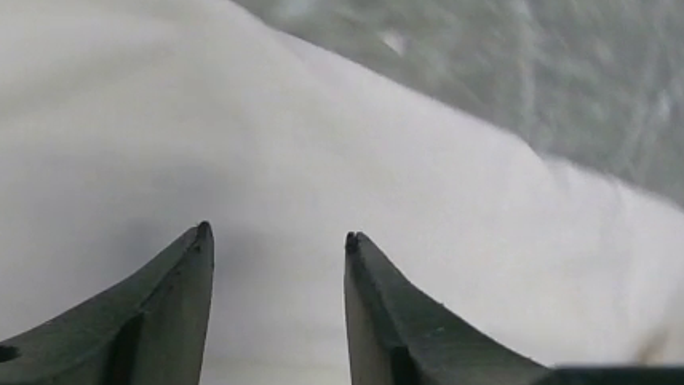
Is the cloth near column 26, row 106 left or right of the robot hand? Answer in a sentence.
With respect to the fingers, the cloth near column 26, row 106 is located on the left.

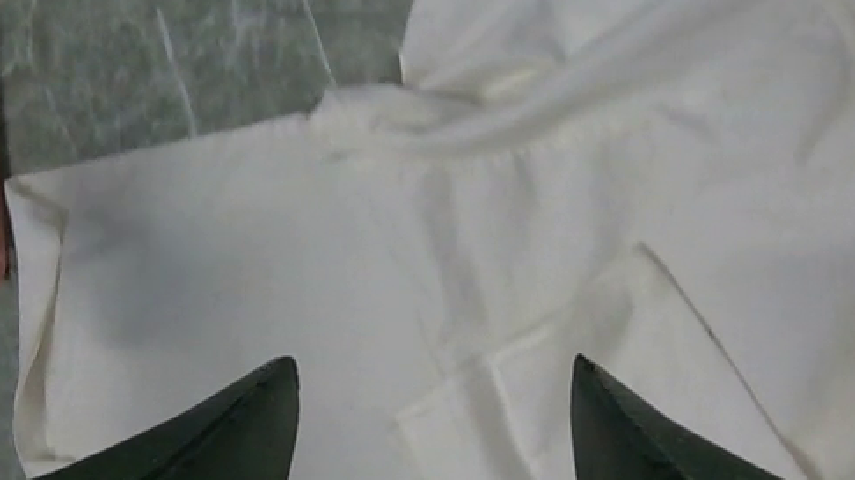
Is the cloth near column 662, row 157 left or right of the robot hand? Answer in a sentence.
With respect to the fingers, the cloth near column 662, row 157 is located on the right.

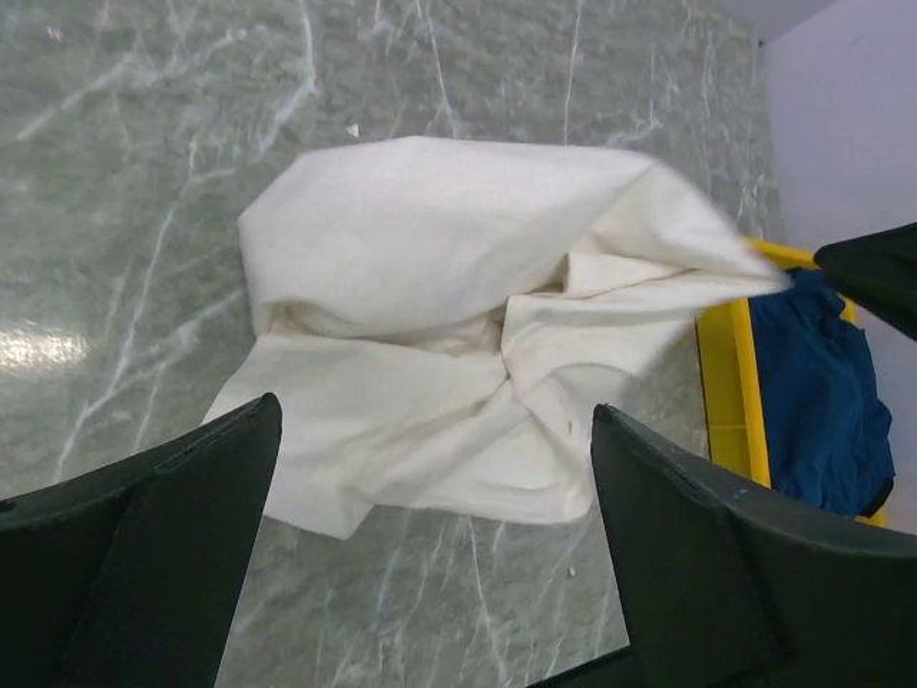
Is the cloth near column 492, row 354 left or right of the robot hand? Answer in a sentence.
With respect to the fingers, the cloth near column 492, row 354 is located on the right.

